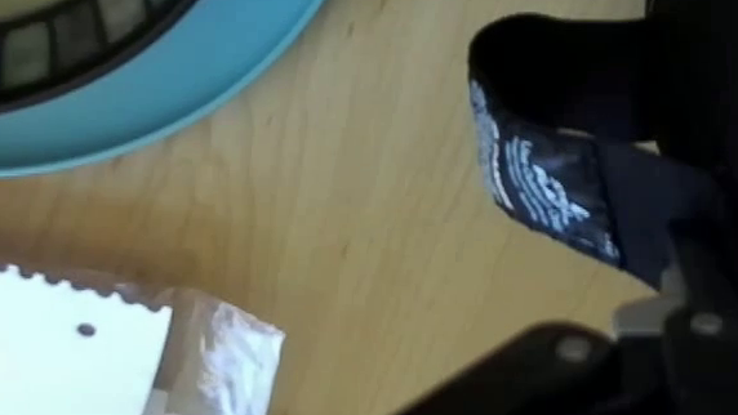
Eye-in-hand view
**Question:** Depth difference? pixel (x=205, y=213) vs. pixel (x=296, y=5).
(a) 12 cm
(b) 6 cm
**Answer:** (b) 6 cm

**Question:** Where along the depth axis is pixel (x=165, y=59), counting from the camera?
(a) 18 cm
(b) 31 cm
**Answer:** (b) 31 cm

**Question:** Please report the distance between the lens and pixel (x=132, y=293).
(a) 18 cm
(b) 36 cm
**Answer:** (b) 36 cm

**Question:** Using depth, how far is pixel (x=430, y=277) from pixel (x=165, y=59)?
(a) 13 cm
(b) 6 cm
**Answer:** (a) 13 cm

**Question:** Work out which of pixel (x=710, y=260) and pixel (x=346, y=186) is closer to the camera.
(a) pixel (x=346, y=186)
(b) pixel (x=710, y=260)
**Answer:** (b) pixel (x=710, y=260)

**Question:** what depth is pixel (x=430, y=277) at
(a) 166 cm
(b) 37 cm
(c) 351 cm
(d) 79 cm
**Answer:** (b) 37 cm

